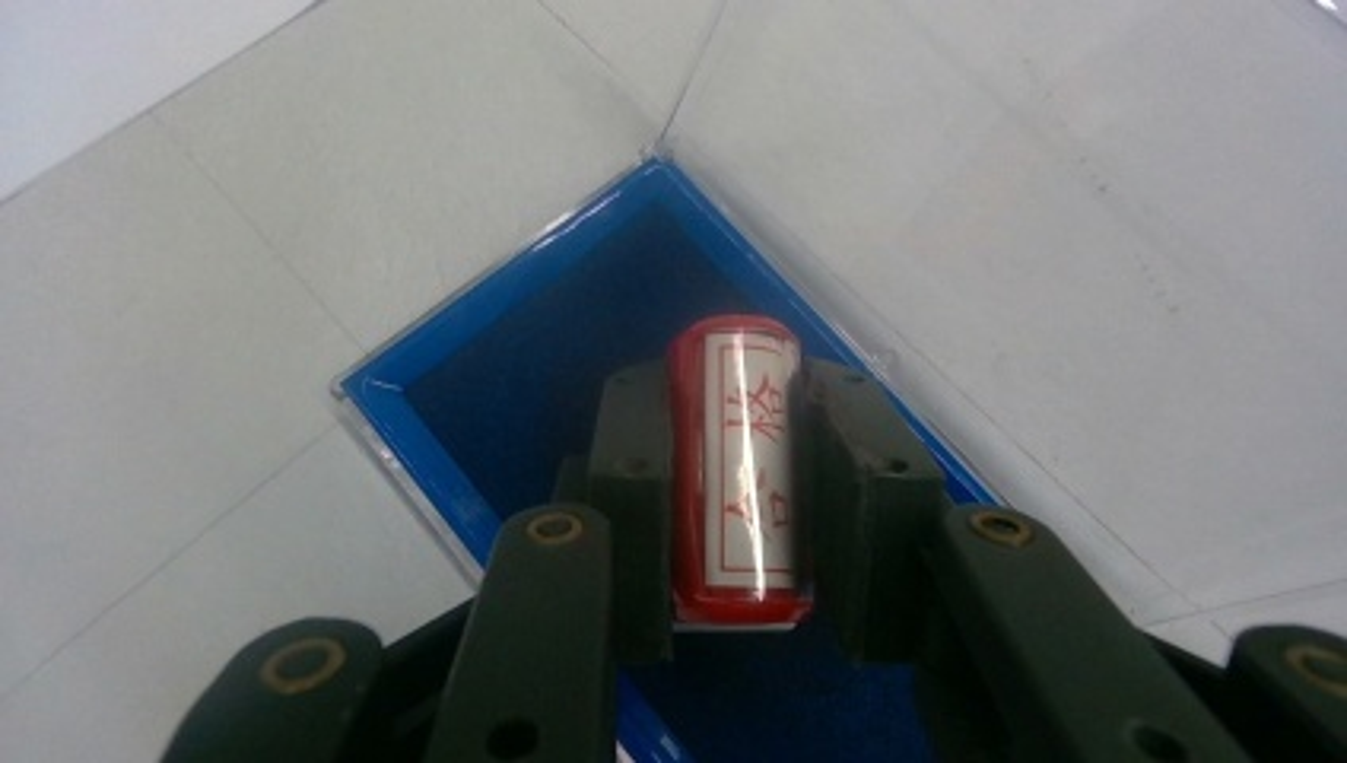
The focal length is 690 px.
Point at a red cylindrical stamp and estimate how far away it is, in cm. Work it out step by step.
Position in the image: (735, 354)
Opposite edges: (733, 316), (742, 624)
Size in the image = √((742 - 733)² + (624 - 316)²) = 308 px
True size ≈ 4.1 cm
Depth = focal length × true size / size in the image = 690 × 4.1 / 308 = 9.2 cm
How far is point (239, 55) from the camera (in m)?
0.169
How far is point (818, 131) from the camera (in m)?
0.175
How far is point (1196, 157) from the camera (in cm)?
18.1
